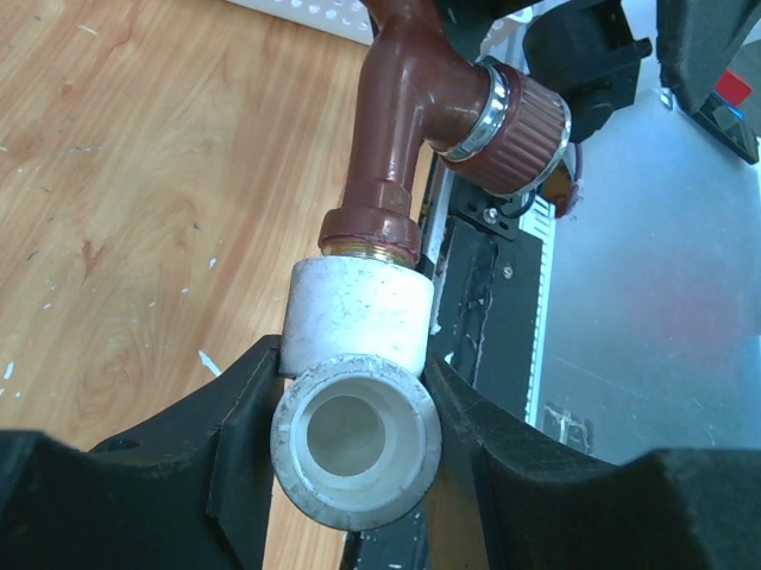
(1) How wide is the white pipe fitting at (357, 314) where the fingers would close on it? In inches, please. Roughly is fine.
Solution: Roughly 1 in.
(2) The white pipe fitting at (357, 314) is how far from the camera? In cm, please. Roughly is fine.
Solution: Roughly 11 cm.
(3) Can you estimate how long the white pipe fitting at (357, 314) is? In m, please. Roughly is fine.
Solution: Roughly 0.06 m.
